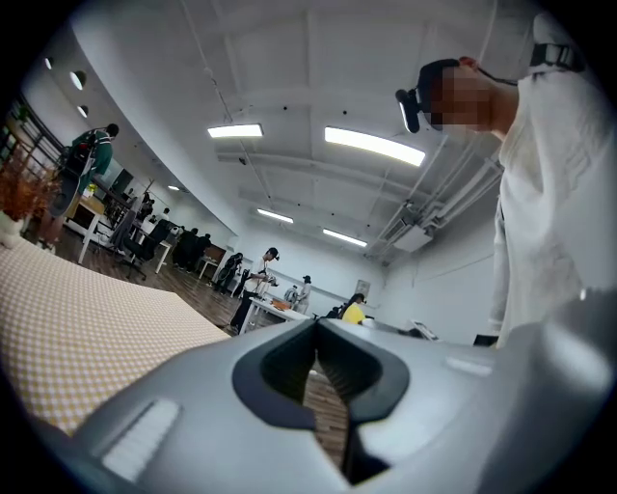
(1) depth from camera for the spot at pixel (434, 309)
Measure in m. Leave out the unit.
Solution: 1.91
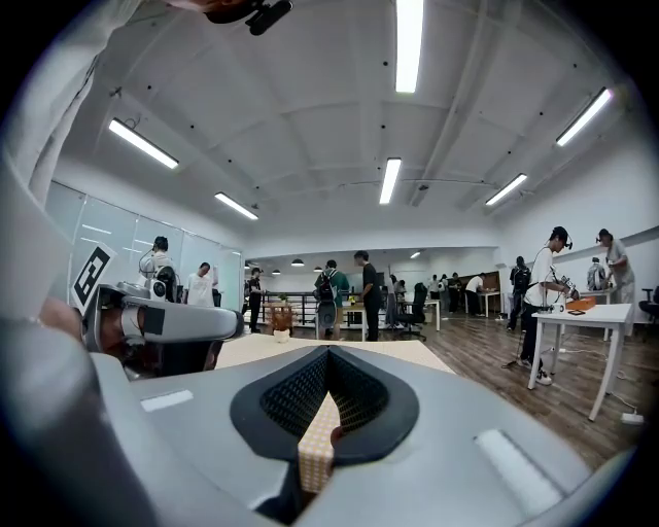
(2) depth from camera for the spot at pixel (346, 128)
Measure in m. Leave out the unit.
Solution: 2.07
